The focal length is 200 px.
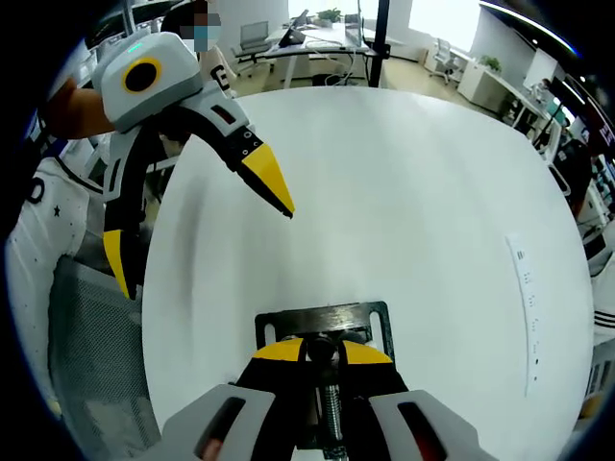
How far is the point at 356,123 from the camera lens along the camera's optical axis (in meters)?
0.327

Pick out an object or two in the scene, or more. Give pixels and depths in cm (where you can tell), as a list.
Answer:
- vise (365, 318): 15.8 cm
- dark rubber stopper (322, 349)
- ruler strip (524, 299)

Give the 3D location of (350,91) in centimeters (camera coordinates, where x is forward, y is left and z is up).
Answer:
(38.7, -8.4, 36.2)

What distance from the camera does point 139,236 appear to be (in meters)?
0.305

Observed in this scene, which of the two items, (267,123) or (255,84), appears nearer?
(267,123)

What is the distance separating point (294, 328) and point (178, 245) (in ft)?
0.673

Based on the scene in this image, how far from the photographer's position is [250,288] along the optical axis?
8.49 inches

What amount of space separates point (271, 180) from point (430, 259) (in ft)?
0.670

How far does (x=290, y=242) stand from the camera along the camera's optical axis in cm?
23.6

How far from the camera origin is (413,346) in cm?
18.2

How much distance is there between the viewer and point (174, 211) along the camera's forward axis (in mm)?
264

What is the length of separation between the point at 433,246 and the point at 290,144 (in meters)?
0.264

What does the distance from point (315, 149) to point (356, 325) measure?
260 millimetres

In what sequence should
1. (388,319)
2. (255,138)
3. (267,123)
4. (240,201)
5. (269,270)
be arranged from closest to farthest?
(255,138), (388,319), (269,270), (240,201), (267,123)

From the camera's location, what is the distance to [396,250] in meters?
0.228

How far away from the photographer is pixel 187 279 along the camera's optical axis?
221mm

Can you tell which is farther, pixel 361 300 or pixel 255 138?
pixel 361 300

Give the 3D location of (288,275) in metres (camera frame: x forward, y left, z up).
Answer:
(0.221, 0.029, -0.036)
